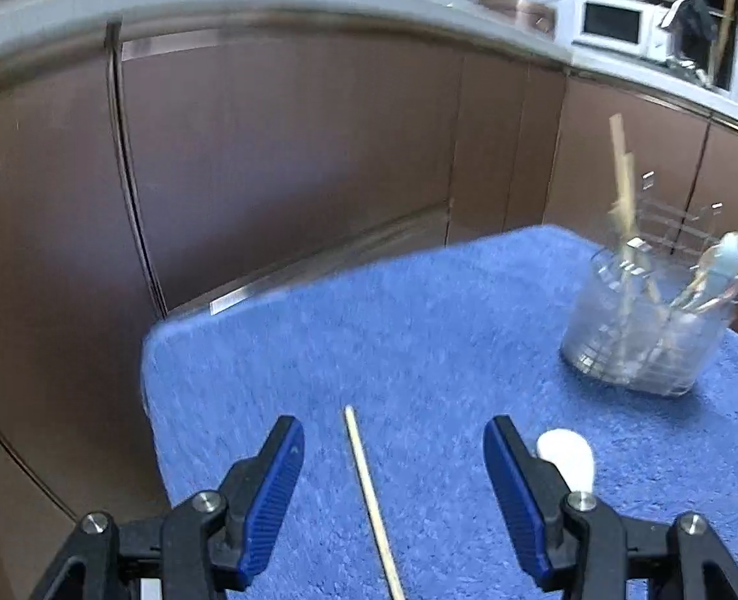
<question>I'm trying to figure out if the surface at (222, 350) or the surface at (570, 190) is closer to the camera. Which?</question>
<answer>The nearer to the camera, of the surface at (222, 350) and the surface at (570, 190), is the surface at (222, 350).</answer>
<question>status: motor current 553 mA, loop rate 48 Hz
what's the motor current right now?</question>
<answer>the motor current is 553 mA.</answer>
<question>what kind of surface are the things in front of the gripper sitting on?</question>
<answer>they're on a surface covered with a fuzzy blue cloth.</answer>
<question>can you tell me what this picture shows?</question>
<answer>a two-fingered gripper is over a blue cloth with a thin wooden stick, a white rounded object and a clear container of utensils, with brown cabinets behind.</answer>
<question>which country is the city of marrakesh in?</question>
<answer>morocco</answer>
